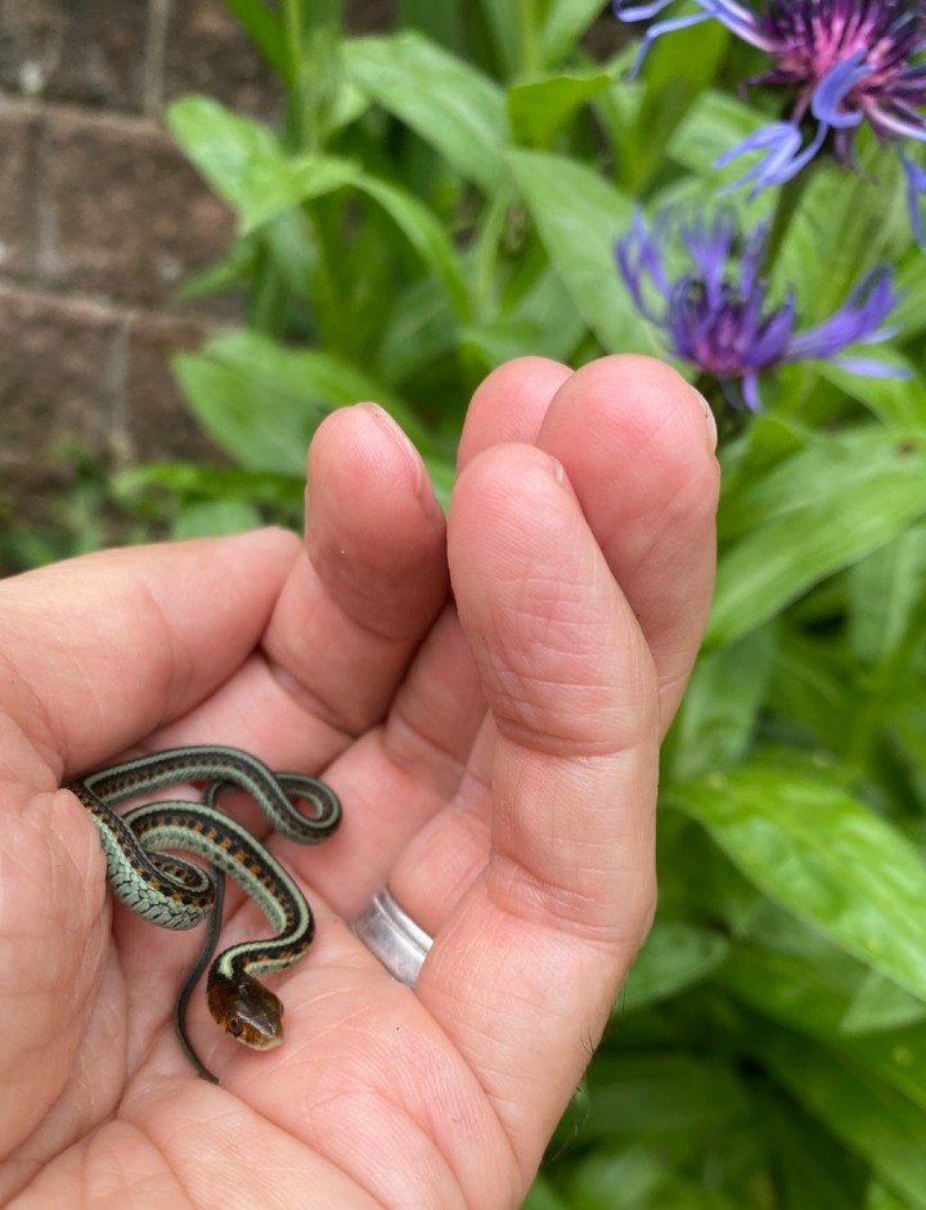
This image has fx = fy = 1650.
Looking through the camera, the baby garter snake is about 6.6 inches away.
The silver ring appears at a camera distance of 6.4 inches.
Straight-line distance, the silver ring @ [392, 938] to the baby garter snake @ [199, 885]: 0.8 inches.
